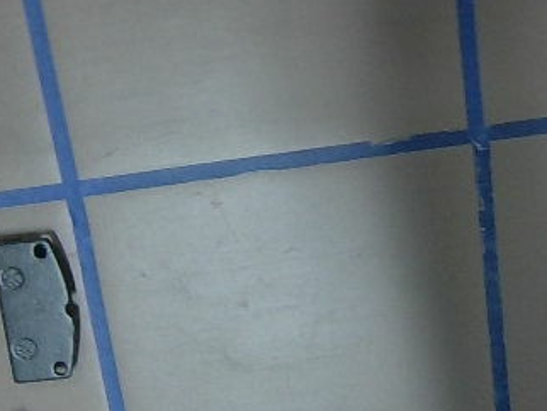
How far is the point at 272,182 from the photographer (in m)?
0.468

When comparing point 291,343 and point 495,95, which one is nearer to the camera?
point 495,95

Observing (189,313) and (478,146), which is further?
(189,313)

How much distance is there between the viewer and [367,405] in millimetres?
502

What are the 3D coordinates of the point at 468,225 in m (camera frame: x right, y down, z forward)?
(0.117, 0.012, 0.467)

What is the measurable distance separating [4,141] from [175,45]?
0.115 m

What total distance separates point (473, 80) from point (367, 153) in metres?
0.074

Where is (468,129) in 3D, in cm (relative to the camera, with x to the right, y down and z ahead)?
(11.4, -4.4, 45.3)

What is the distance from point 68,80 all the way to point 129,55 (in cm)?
3.8

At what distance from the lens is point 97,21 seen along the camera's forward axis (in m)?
0.450

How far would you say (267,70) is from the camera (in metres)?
0.451

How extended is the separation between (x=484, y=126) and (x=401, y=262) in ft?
0.315

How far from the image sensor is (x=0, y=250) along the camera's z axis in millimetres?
479

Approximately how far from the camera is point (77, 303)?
0.494 meters

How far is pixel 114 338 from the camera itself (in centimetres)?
49.9

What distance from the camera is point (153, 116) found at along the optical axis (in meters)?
0.462

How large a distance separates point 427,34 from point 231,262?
0.584ft

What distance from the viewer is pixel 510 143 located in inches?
17.84

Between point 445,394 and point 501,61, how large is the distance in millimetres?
212

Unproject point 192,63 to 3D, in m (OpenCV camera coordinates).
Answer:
(-0.046, -0.081, 0.453)
